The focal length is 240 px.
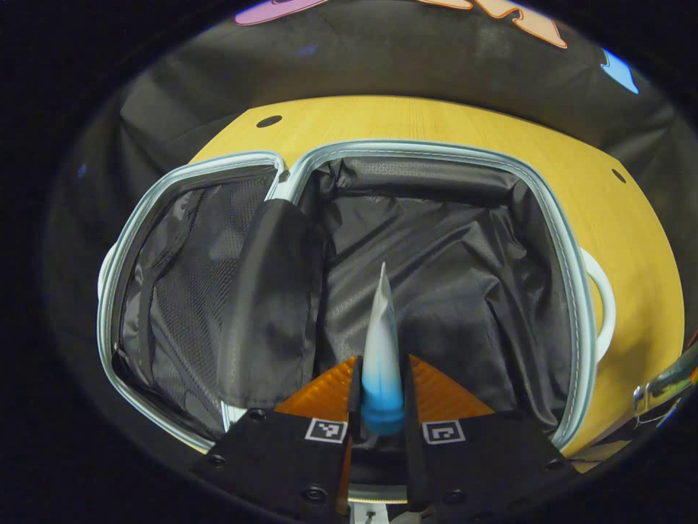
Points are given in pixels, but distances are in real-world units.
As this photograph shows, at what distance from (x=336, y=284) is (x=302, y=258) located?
0.039 m

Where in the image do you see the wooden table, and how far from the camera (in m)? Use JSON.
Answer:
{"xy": [430, 121], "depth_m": 0.320}

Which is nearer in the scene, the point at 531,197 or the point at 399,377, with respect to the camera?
the point at 399,377

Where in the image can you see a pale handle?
(610, 308)

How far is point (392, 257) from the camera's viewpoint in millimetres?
197

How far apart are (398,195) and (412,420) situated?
0.212m

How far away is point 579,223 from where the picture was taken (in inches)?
7.95

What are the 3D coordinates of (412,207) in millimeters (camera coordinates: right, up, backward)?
(62, 63, -219)

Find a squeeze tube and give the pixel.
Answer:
(381,349)

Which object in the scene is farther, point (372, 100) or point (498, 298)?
point (372, 100)

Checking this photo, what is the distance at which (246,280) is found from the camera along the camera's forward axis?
0.428 ft

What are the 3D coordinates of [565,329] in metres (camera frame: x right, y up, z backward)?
(0.152, -0.056, -0.105)

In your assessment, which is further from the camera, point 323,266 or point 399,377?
point 323,266

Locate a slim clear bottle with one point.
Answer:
(678, 367)

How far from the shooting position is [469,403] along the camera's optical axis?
72 mm

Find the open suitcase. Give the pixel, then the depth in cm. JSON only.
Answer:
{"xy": [561, 241], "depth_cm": 12.3}

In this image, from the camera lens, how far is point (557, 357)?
0.340 feet

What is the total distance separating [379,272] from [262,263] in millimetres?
95

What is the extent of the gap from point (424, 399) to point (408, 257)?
0.138m

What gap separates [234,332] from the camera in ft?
0.373

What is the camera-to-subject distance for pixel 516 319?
0.152 meters

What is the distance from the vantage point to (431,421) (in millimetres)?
64
